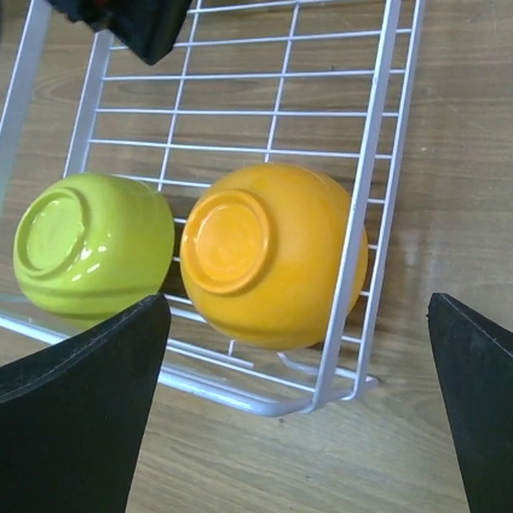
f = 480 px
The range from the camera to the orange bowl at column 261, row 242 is 0.228 m.
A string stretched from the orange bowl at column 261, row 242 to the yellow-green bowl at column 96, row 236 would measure 0.117 m.
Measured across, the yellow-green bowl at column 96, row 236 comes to 0.099 m.
